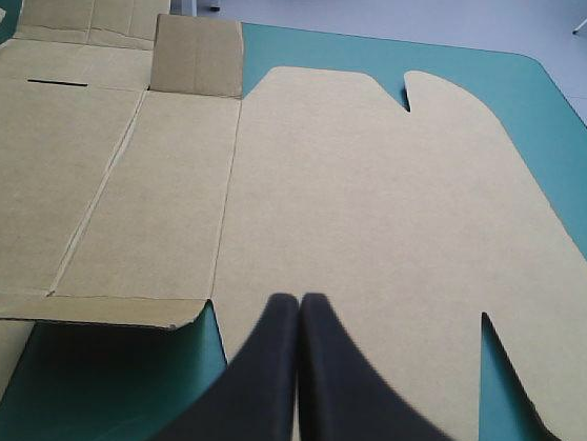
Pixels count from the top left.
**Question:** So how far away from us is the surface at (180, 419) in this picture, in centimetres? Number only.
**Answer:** 7.2

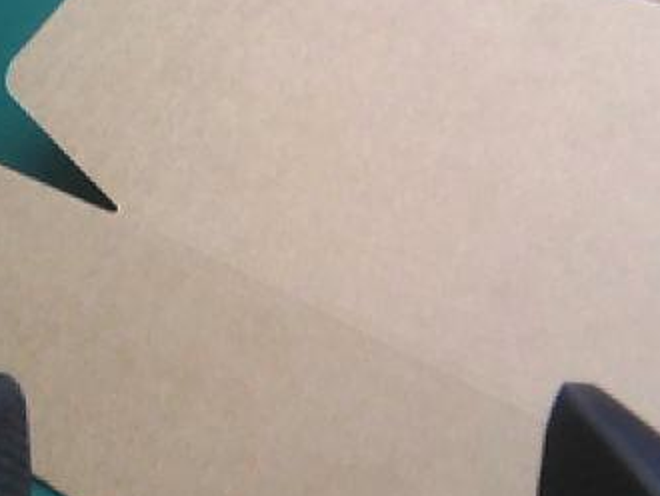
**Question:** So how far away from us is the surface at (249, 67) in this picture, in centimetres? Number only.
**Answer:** 40.5

